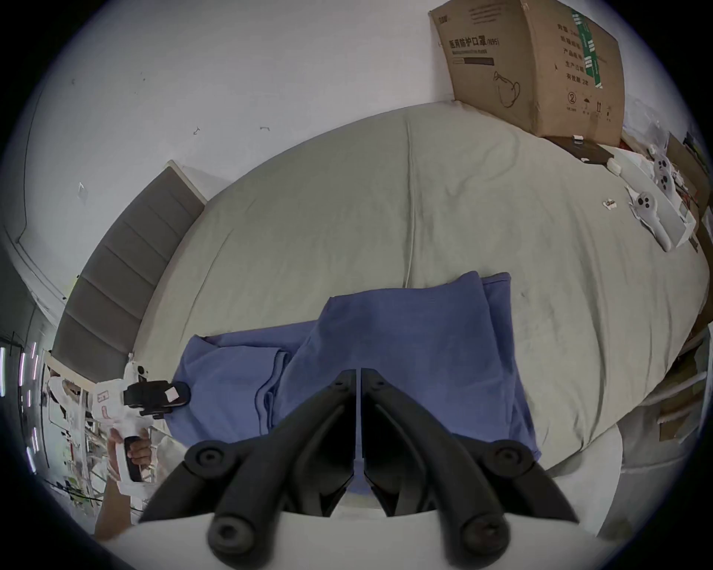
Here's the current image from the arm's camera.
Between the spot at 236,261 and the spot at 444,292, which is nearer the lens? The spot at 444,292
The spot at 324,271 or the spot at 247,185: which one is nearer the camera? The spot at 324,271
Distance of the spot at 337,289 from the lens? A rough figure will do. 11 inches
